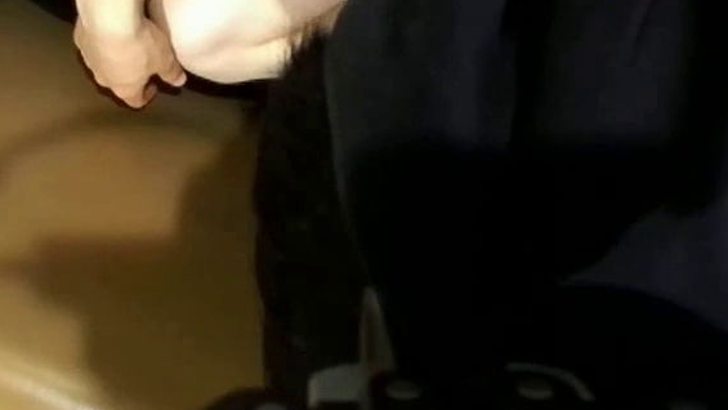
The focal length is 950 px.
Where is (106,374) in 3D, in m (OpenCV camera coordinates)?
(-0.201, 0.132, 0.711)

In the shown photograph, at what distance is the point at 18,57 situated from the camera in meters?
0.88

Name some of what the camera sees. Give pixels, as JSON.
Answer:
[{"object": "dark hood", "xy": [425, 43]}]

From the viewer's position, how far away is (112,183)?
2.641ft

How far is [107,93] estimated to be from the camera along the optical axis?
87.8 cm

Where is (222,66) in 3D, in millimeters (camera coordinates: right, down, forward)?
(-126, -121, 829)

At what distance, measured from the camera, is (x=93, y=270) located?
0.75 meters

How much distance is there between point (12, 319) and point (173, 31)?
270 millimetres

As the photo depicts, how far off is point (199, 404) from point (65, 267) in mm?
158

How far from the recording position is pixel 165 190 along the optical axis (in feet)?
2.69

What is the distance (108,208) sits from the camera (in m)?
0.79

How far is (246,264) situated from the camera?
2.604 feet

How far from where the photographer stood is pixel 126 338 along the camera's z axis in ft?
2.39
